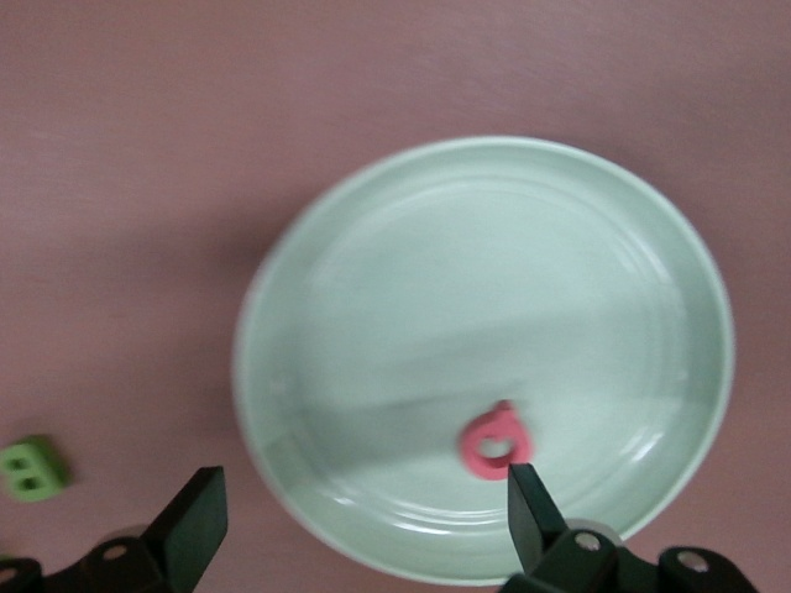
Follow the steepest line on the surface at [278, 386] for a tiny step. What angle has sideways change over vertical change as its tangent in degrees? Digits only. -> 41
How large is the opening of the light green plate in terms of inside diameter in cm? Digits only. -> 19
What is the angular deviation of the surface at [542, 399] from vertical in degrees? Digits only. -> 89
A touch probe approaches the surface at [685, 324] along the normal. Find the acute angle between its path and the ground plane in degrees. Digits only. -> 40
